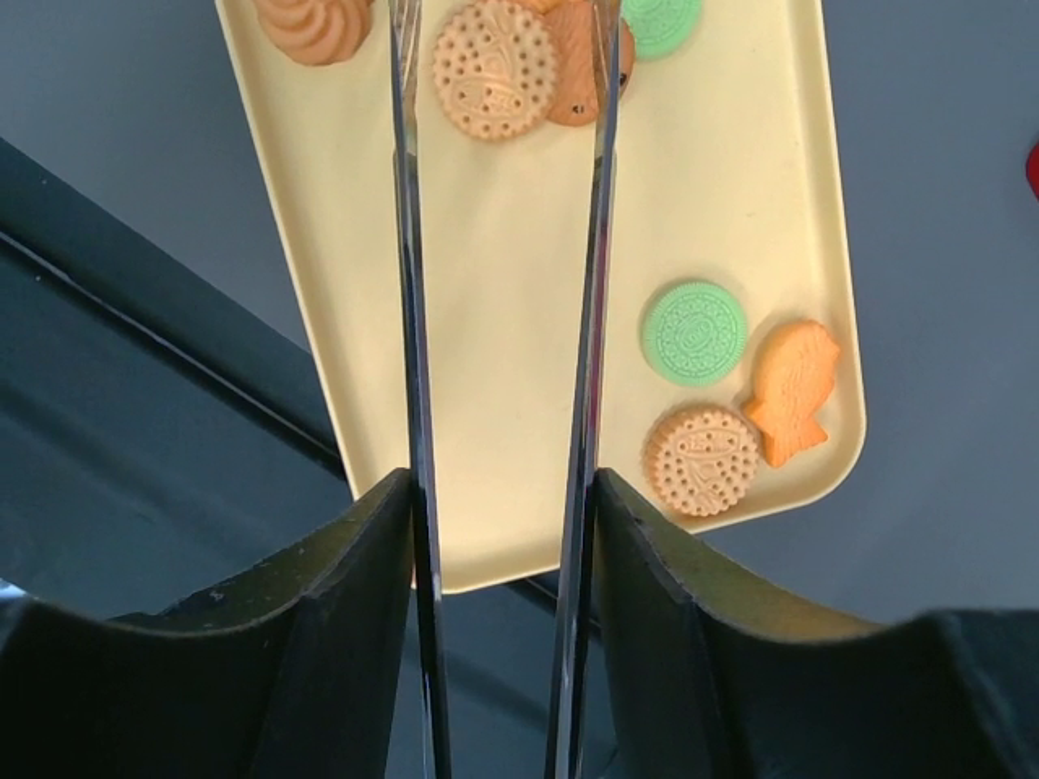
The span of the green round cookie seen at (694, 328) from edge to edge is 4.4 centimeters.
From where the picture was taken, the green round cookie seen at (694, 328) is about 26.5 centimeters away.
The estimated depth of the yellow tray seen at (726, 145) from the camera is 25.9 centimeters.
